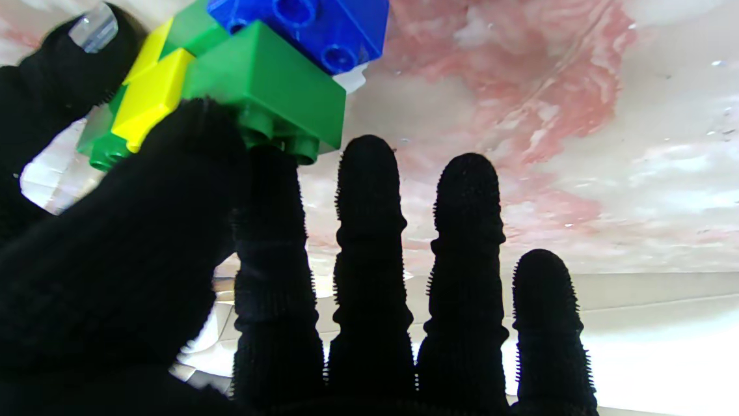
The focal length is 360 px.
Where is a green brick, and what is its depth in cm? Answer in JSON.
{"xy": [252, 73], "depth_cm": 8.2}
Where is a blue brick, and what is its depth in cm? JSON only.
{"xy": [330, 19], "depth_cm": 8.3}
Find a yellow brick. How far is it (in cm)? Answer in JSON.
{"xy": [154, 91], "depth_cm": 10.1}
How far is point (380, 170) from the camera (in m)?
0.116
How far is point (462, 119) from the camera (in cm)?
14.9
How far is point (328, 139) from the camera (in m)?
0.103
